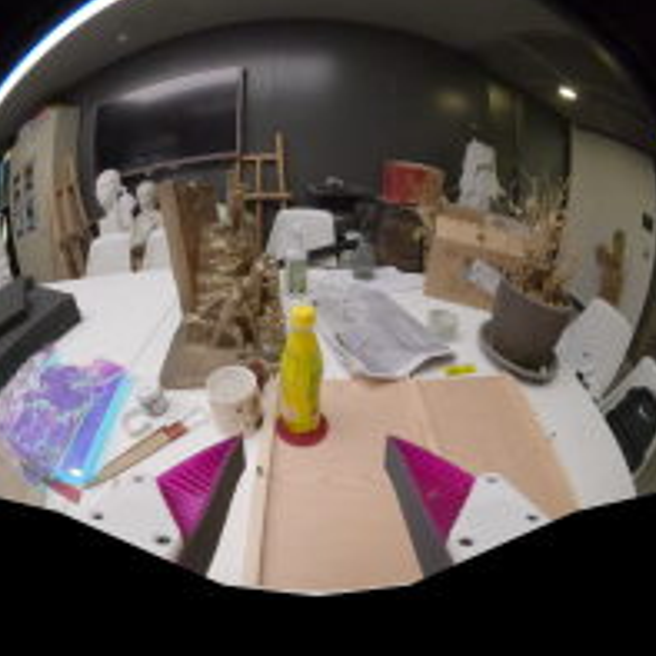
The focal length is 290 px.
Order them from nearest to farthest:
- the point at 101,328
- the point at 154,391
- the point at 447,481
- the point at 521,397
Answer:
1. the point at 447,481
2. the point at 154,391
3. the point at 521,397
4. the point at 101,328

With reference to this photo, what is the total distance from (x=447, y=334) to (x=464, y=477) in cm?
67.2

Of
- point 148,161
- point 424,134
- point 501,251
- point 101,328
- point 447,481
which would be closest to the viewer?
point 447,481

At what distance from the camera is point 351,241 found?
5.897 feet

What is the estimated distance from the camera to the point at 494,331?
2.209 ft

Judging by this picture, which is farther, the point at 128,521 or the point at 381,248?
the point at 381,248

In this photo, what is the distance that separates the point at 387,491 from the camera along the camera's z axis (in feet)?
1.26

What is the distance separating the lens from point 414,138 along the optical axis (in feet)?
6.83

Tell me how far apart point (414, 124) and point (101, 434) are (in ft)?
9.31

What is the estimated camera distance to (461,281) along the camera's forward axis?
89.6cm

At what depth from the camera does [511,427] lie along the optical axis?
0.48m

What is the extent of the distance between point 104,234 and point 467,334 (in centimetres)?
264.1

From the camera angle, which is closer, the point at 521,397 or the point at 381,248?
the point at 521,397

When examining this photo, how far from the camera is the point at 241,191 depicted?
0.64 m

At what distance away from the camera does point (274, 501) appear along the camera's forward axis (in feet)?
1.18

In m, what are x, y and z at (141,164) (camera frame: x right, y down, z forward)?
(-1.585, -1.421, 1.809)

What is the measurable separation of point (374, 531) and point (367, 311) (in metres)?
0.60

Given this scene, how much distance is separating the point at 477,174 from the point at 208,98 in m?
2.27

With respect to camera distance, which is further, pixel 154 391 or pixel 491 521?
pixel 154 391

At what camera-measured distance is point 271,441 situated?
0.44m

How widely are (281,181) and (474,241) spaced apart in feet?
5.96

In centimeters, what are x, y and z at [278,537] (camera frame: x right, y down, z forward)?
(-6.4, 28.1, 31.0)

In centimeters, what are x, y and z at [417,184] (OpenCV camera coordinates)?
(68.0, -107.1, 192.1)
